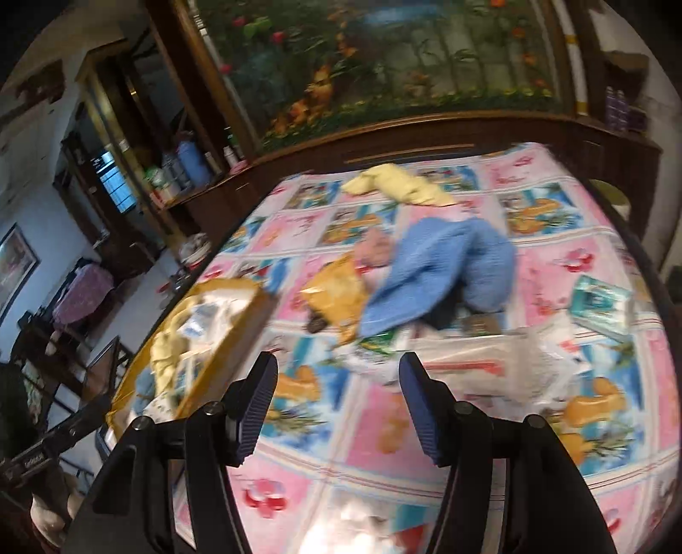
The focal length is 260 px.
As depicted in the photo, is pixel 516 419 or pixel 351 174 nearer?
pixel 516 419

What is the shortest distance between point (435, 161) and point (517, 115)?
782mm

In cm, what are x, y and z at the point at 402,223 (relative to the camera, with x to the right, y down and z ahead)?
(9.9, -10.1, 38.9)

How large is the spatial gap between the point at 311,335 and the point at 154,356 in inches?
9.39

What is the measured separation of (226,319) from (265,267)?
0.126 m

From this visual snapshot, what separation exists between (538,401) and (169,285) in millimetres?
2773

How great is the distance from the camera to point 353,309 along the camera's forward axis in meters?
0.253

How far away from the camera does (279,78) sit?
1.015 meters

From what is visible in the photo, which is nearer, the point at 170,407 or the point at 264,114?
the point at 170,407

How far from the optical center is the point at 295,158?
4.258 ft

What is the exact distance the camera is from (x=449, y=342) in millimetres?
212

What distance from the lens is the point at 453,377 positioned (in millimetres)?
201

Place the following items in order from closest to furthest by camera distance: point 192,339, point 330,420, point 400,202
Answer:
point 330,420 < point 192,339 < point 400,202

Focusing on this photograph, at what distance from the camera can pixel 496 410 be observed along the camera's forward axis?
16.9 centimetres

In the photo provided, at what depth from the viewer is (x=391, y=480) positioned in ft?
0.530

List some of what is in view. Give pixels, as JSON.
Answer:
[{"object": "blue cloth", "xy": [443, 264]}]

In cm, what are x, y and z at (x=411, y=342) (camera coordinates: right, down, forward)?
(6.6, 4.8, 22.7)

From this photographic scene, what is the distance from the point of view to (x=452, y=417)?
0.225 ft
